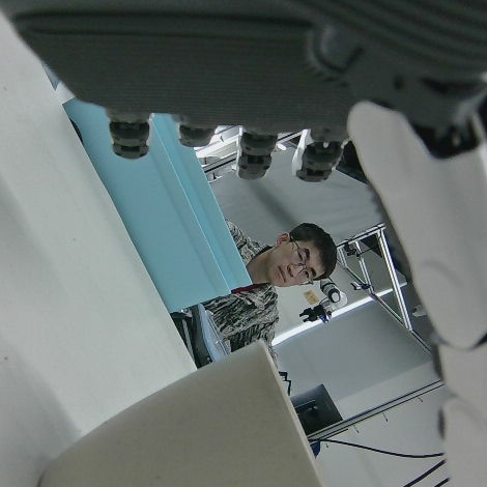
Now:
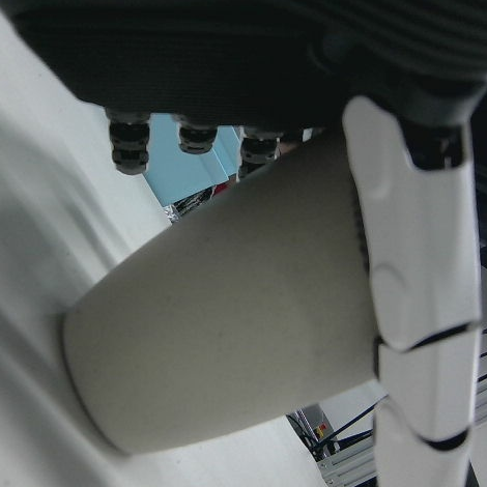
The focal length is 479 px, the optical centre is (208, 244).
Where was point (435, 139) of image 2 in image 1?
on the gripper
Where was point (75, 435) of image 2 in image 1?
out of view
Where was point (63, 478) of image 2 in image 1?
out of view
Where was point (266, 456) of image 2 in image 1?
out of view
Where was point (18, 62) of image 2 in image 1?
[58, 240]
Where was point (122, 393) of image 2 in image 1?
out of view
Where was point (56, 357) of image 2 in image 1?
out of view
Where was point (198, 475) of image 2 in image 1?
out of view
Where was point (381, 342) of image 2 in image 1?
on the gripper
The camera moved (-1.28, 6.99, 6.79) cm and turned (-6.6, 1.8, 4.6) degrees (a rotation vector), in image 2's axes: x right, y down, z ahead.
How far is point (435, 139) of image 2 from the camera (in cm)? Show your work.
Same point in image 1: it moves with the camera, so can't triangulate
Estimated depth ≈ 7.1 cm
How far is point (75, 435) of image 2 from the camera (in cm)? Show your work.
Same point in image 1: out of view, so can't triangulate
Estimated depth ≈ 12.8 cm
